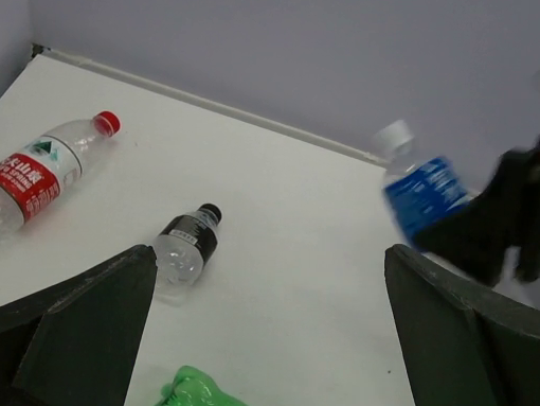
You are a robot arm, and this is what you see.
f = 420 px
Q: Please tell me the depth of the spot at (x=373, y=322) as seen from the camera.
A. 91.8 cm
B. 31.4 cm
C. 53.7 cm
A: C.
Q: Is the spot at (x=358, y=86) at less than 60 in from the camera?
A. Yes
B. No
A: A.
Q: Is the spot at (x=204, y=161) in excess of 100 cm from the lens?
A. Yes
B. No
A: B.
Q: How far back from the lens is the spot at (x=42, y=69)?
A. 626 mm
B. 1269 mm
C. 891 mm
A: A.
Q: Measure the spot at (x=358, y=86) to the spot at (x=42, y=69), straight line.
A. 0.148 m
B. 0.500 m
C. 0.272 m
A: B.
